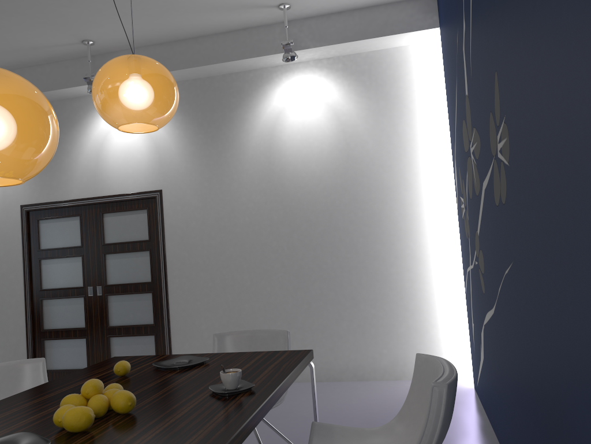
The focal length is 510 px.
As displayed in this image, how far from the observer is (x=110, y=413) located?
1.74m

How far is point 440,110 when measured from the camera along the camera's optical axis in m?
4.88

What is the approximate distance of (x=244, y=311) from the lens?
5.22 meters

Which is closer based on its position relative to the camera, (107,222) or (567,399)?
(567,399)

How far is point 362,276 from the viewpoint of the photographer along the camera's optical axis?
497 cm

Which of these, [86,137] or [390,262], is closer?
[390,262]

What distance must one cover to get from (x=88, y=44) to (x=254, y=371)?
13.6 ft

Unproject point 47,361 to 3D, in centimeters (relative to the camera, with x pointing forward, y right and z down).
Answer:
(573, -278, 156)

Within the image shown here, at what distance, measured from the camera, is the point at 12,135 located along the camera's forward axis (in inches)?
49.8

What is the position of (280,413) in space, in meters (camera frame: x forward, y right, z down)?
(4.13, -0.12, 1.54)

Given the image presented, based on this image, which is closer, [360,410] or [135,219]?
[360,410]

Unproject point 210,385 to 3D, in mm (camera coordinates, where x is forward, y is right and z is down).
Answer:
(1940, -321, 620)

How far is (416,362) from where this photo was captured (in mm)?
2220

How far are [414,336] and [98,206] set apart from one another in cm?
362

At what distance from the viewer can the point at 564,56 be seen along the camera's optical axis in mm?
1337

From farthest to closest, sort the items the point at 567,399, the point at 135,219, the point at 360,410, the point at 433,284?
the point at 135,219 → the point at 433,284 → the point at 360,410 → the point at 567,399

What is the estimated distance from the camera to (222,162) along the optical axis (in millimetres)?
5337

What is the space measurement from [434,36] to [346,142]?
1.28 metres

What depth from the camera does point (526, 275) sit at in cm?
201

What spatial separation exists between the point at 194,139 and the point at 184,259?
127 centimetres

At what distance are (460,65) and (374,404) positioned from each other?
2682 millimetres

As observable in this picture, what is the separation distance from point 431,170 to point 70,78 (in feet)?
12.7

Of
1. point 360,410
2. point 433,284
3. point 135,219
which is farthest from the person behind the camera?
point 135,219
